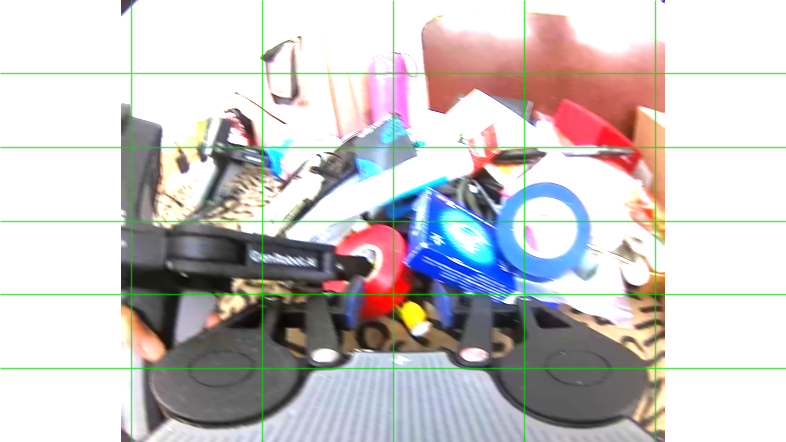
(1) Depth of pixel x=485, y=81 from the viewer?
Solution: About 0.333 m.
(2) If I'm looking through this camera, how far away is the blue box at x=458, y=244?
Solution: About 0.134 m.
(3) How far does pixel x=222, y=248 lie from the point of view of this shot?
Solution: About 0.081 m.
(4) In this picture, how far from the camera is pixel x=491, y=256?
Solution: About 0.141 m.
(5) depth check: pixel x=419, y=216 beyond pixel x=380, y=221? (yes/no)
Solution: No.
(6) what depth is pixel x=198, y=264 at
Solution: About 0.072 m.
